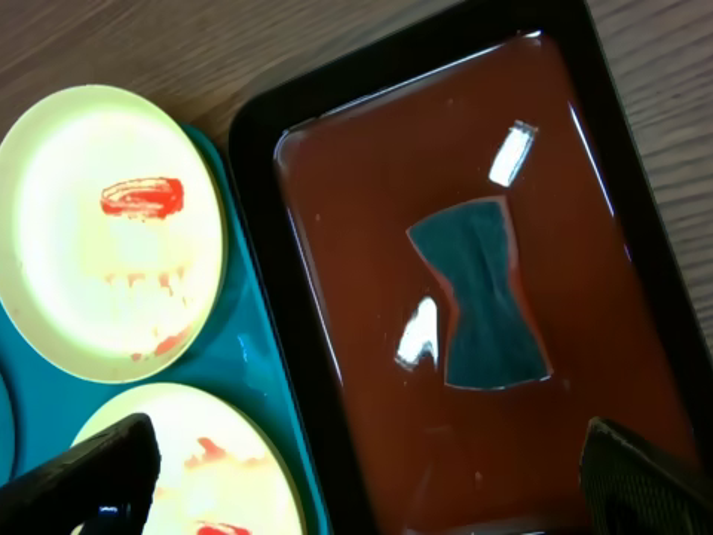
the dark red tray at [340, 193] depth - 28.0 cm
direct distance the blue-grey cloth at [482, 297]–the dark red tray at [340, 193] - 10.2 cm
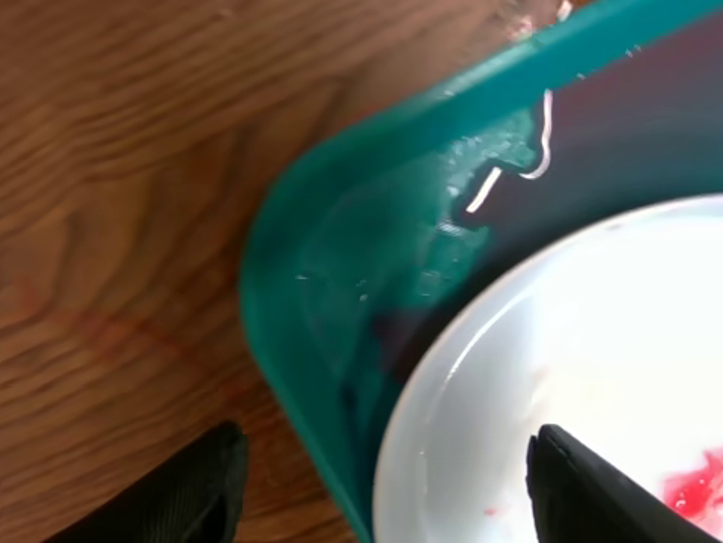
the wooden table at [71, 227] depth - 15.6 cm
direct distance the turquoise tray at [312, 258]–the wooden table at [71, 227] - 7.6 cm
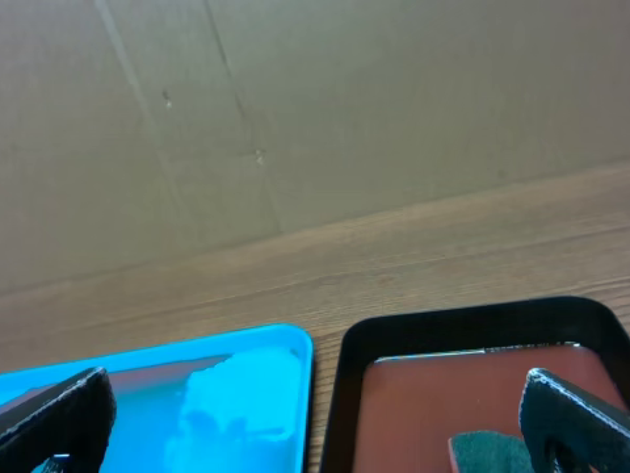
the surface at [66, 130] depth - 62.5 cm
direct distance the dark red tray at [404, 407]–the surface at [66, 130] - 60.6 cm
